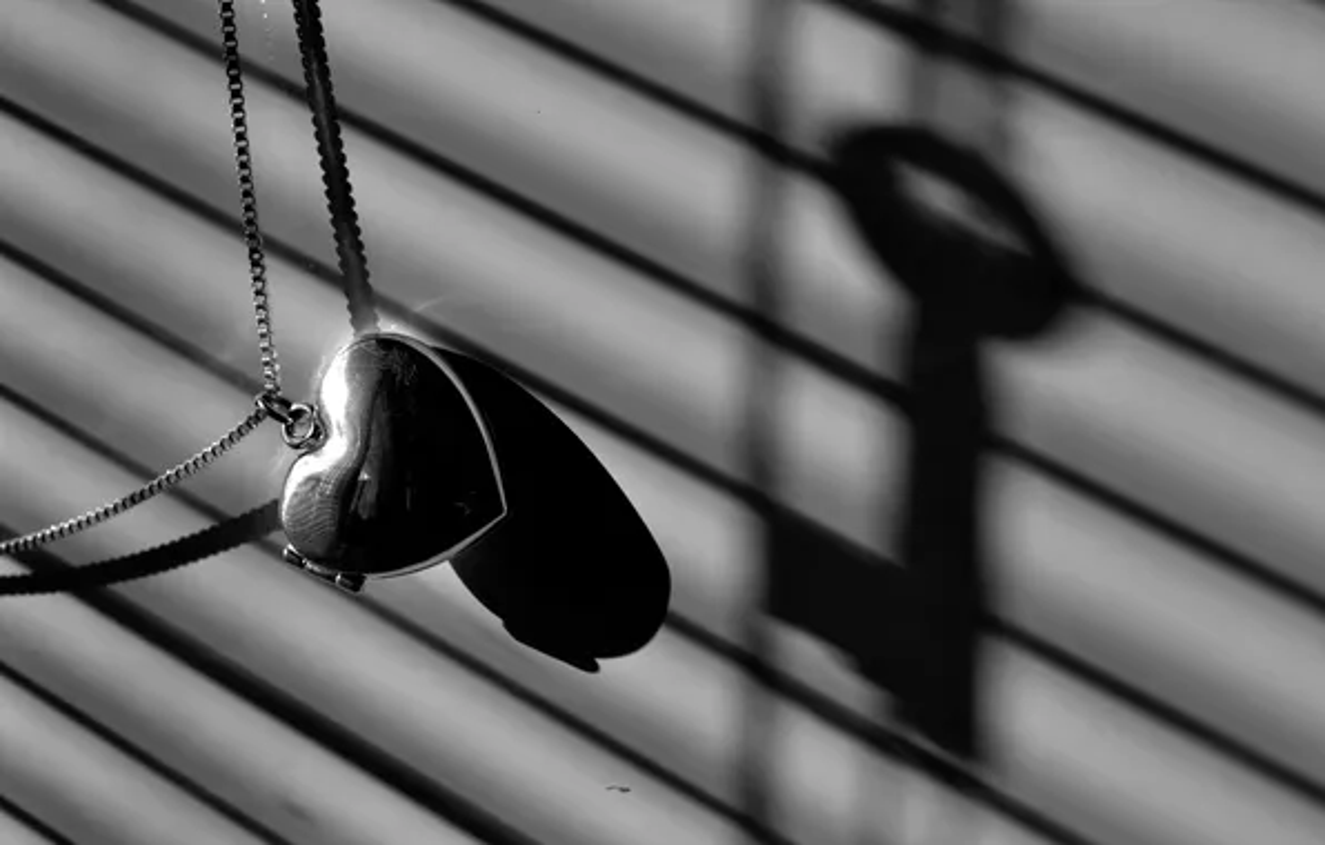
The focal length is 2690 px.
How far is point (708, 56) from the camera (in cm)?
21.9
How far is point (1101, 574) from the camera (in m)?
0.22
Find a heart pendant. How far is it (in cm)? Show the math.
Position in the image: (390, 468)
Opposite edges: (352, 590), (425, 345)
Size in the image = sqrt((425 - 352)**2 + (590 - 345)**2) = 256 px
Physical size ~ 2.2 cm
Distance = focal length * physical size / size in the image = 2690 * 2.2 / 256 = 23.1 cm
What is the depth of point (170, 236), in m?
0.25
